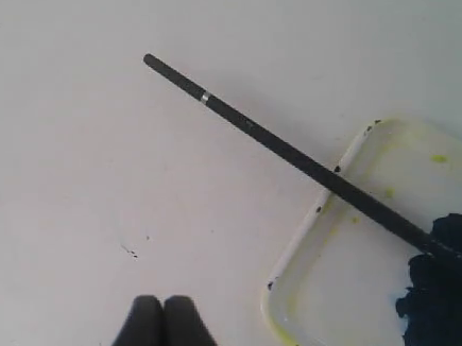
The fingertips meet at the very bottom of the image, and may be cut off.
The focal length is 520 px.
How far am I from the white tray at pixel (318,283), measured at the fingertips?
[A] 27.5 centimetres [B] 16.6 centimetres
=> [A]
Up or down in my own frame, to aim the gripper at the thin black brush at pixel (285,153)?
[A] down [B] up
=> [A]
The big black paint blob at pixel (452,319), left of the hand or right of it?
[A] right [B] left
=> [A]
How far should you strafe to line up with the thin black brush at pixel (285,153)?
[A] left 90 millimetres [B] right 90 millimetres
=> [B]
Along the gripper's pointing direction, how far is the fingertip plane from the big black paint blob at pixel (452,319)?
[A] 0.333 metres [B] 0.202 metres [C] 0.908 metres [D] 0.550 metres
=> [B]
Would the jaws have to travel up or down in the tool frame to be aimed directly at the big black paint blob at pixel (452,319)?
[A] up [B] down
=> [B]
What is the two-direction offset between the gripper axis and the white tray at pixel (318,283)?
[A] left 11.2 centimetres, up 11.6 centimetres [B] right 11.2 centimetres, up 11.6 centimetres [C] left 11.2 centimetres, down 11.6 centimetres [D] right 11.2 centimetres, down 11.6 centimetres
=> [D]
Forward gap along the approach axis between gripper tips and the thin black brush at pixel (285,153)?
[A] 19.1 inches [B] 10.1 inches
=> [B]
